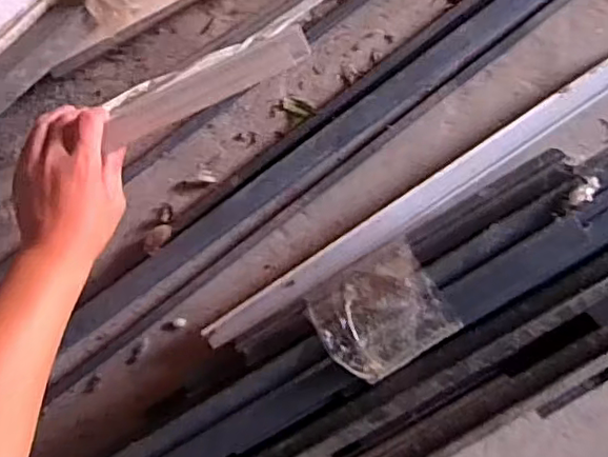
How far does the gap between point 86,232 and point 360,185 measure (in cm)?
26.6

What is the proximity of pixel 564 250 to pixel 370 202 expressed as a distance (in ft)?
0.62

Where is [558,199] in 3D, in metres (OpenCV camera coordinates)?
(0.205, -0.024, 0.515)

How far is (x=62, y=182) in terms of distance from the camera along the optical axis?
1.711 feet

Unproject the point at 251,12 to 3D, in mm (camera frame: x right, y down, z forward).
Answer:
(-54, -222, 645)

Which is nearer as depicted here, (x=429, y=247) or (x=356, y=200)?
(x=429, y=247)

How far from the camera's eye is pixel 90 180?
0.54m

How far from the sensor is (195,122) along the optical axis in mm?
658

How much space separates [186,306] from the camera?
0.66 meters

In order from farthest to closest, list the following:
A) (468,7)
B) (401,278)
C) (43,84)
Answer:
(43,84)
(468,7)
(401,278)

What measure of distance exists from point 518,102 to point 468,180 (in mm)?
93

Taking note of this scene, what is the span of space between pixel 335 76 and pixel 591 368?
1.172 feet

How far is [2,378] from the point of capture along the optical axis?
456 millimetres

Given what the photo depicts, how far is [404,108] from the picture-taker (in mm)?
624

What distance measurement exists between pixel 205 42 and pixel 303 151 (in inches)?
6.18

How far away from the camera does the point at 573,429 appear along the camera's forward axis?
0.62 m

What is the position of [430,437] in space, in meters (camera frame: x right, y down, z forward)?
(0.111, 0.183, 0.561)

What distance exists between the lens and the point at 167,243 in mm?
636

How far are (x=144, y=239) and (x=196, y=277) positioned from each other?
0.07m

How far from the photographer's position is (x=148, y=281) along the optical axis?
64.2 cm

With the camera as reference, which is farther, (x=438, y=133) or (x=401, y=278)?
(x=438, y=133)

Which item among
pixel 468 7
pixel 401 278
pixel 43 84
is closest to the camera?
pixel 401 278
